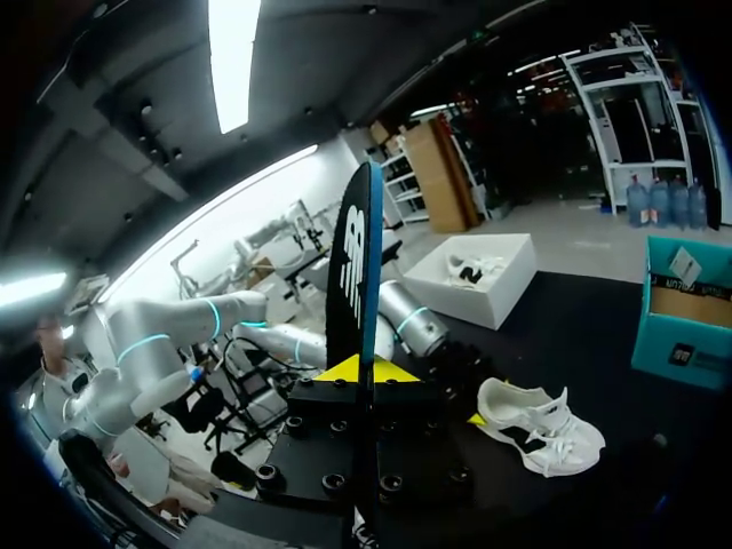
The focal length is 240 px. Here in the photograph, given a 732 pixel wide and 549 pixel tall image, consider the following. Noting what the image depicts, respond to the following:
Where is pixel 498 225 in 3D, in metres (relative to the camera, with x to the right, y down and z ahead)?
(1.811, -0.591, 2.953)

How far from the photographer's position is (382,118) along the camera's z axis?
13.748 ft

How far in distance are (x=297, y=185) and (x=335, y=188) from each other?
2.560 feet

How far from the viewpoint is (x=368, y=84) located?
138.75 inches

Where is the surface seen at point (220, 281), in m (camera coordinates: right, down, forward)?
(-1.083, 0.097, 1.559)

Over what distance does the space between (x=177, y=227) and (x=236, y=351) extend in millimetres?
3376

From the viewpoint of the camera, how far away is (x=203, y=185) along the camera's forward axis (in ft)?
12.203

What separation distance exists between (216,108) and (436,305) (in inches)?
83.27

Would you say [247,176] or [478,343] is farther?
[247,176]

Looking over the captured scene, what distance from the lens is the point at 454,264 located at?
2.897 ft

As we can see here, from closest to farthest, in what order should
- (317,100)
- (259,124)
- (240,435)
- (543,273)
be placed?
(543,273)
(240,435)
(259,124)
(317,100)

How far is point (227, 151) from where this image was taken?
3.726 meters

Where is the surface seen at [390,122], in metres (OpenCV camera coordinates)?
(0.484, -2.940, 4.240)

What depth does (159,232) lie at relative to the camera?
340.9cm

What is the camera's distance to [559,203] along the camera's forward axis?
2476mm

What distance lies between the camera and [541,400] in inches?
11.34

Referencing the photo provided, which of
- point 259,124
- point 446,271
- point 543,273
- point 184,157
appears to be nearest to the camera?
point 543,273

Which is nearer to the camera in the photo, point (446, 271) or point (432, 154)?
point (446, 271)

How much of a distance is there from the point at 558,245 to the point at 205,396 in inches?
148.62

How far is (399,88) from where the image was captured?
3357 mm

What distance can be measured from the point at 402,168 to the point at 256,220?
3.084 metres

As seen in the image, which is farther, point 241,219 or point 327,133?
point 327,133

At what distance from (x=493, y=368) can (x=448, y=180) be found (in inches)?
128.09
